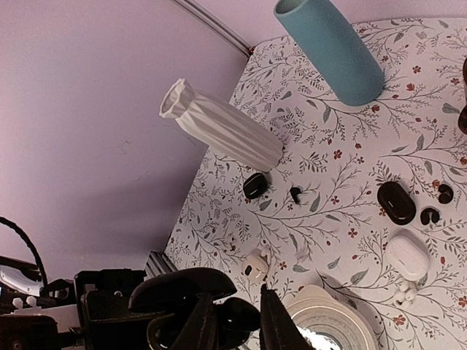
### Please state which is smaller in reality, the glossy black charging case @ column 399, row 207 or the white vase.
the glossy black charging case

### Find the glossy black charging case @ column 399, row 207 in the image. Is the white vase to the right or left of it?
left

### relative to the glossy black charging case @ column 399, row 207, is the white vase down or up in the photo
up

